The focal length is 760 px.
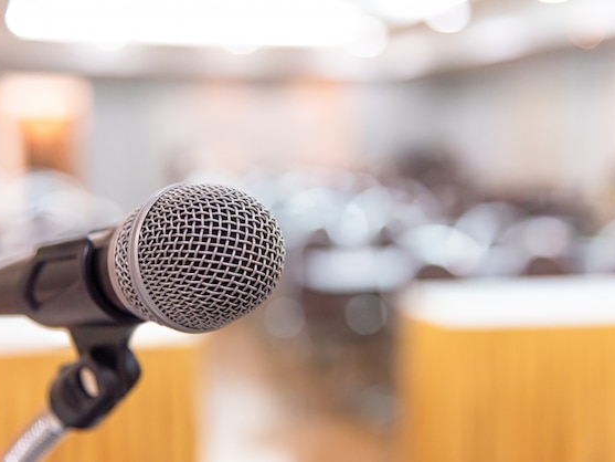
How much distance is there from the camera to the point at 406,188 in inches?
442

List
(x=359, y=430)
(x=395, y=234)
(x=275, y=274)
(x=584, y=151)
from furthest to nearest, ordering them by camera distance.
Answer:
(x=584, y=151), (x=395, y=234), (x=359, y=430), (x=275, y=274)

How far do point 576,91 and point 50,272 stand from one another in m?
11.1

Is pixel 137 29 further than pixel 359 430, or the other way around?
pixel 137 29

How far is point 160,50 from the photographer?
11222 millimetres

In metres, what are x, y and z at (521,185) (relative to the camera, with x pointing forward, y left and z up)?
(12.16, -3.44, 0.74)

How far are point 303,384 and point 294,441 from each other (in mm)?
1002

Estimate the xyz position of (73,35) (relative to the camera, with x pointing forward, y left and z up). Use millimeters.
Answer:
(8756, 2721, 2266)

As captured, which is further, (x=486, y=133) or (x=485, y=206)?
(x=486, y=133)

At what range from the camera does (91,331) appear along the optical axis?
0.78 metres

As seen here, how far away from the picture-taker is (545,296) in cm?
264

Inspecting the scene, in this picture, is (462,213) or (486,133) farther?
(486,133)

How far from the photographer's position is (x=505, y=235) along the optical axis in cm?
502

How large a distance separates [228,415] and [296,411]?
1.25ft

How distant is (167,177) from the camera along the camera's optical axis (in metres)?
13.1

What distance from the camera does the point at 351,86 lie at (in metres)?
14.1

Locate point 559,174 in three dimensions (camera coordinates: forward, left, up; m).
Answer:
(11.33, -3.76, 0.85)

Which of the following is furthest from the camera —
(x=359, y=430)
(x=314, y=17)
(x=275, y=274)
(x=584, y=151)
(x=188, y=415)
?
(x=584, y=151)

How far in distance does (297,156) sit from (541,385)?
11.9 metres

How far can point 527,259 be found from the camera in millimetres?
3972

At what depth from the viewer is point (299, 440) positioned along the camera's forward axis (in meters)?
3.75

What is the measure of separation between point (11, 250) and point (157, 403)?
3.23 m

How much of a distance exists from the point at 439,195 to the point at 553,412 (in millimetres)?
9091
